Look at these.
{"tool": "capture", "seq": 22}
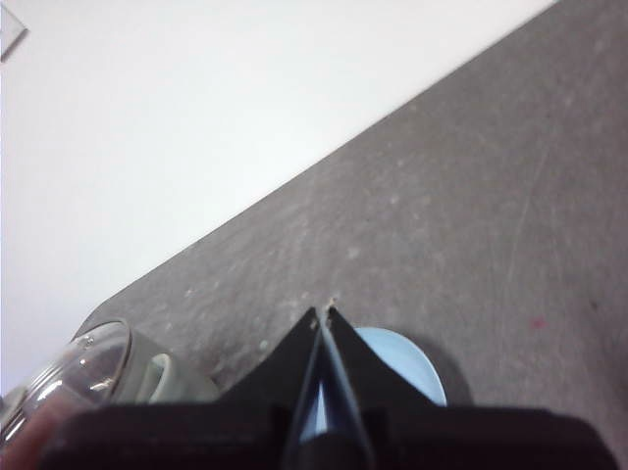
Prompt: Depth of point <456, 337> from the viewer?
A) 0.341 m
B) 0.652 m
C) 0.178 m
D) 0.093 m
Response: A)

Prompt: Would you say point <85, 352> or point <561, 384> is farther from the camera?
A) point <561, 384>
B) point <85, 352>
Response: B)

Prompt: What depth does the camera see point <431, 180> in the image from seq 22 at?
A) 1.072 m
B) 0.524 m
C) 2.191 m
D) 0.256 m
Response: B)

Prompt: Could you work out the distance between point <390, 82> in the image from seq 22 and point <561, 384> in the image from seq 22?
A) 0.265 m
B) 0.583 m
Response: B)

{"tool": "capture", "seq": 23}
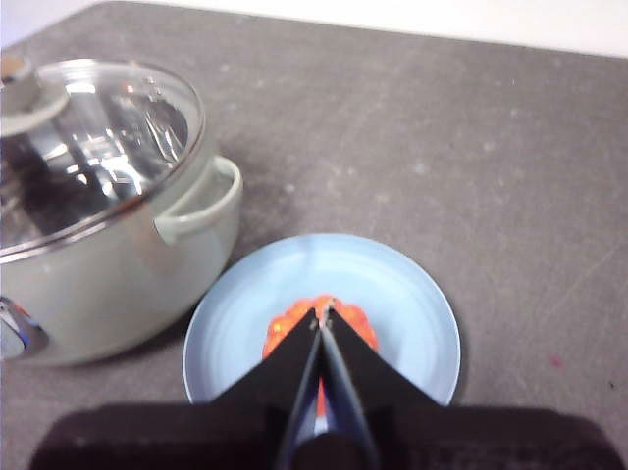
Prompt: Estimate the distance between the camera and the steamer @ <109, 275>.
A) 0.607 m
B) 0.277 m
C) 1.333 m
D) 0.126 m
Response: B)

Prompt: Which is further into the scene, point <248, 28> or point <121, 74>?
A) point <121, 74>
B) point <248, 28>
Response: B)

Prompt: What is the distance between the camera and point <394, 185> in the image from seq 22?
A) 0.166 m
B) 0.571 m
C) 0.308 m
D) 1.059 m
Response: B)

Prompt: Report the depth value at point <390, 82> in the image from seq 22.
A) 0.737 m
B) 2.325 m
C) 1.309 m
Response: A)

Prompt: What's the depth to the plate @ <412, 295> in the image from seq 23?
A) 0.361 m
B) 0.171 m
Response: A)

